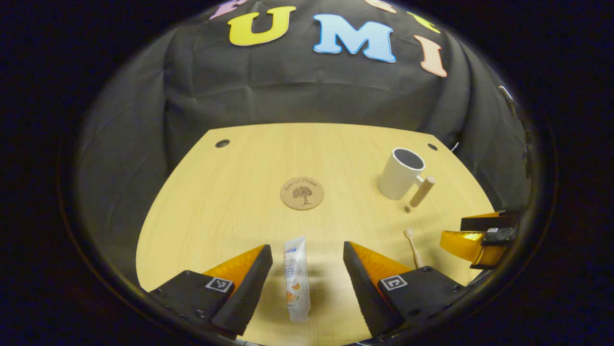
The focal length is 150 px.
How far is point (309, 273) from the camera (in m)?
0.224
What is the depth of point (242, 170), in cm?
42.7
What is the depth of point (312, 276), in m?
0.218
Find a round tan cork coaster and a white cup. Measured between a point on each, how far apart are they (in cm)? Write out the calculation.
Round tan cork coaster: at (301, 193), depth ≈ 36.6 cm
White cup: at (404, 168), depth ≈ 28.3 cm
Gap in the image plane ≈ 23.1 cm
Depth gap = 36.6 - 28.3 = 8.3 cm
Distance = √(gap in the image plane² + depth gap²) = √(23.1² + 8.3²) = 24.5 cm
